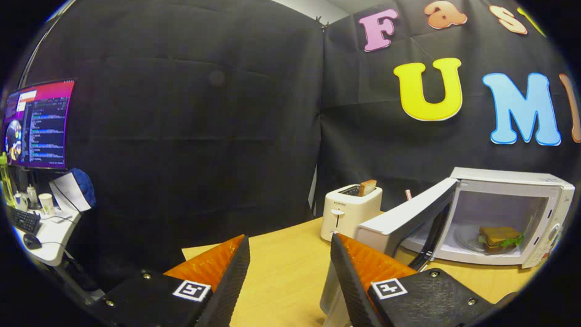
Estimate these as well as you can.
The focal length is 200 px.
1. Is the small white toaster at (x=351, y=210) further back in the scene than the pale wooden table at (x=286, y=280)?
Yes.
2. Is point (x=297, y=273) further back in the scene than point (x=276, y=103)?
No.
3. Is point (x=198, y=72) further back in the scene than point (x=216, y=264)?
Yes.
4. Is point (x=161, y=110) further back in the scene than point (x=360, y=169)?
No.
